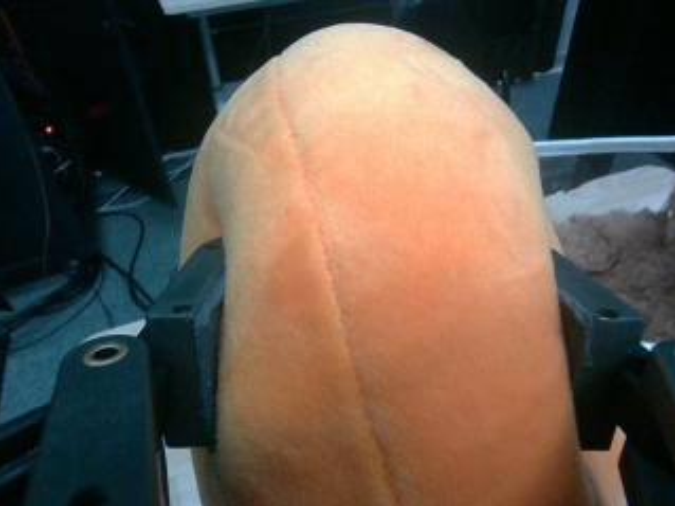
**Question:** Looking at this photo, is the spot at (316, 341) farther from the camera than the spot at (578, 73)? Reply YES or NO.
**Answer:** NO.

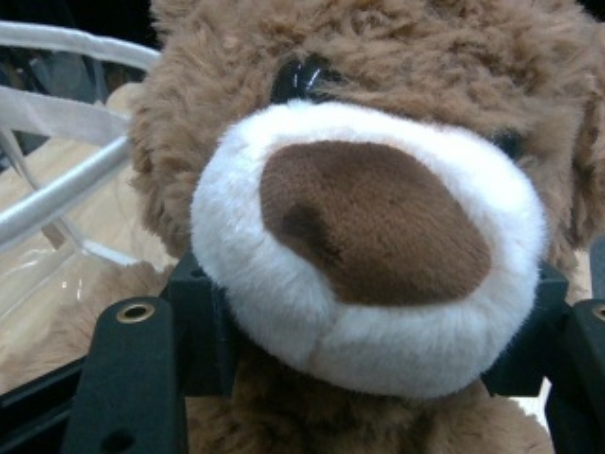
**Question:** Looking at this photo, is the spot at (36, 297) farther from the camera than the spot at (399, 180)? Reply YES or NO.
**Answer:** YES.

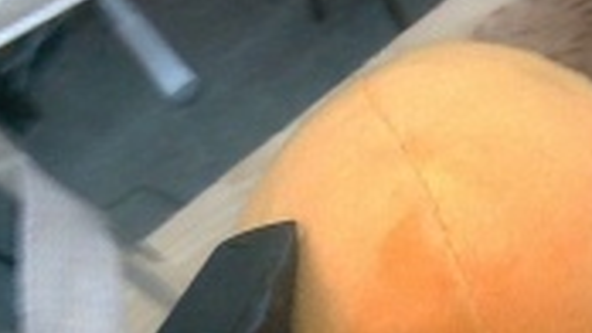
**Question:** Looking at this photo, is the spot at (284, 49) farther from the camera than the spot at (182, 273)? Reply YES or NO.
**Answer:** YES.

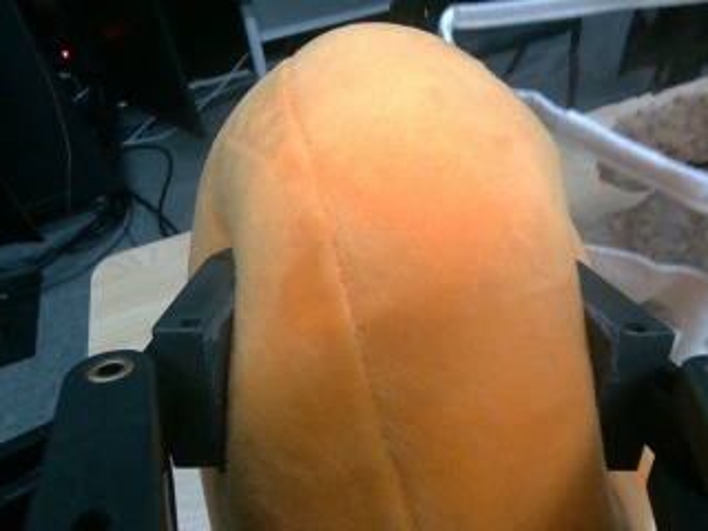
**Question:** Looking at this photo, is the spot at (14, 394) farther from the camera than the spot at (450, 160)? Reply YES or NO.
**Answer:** YES.

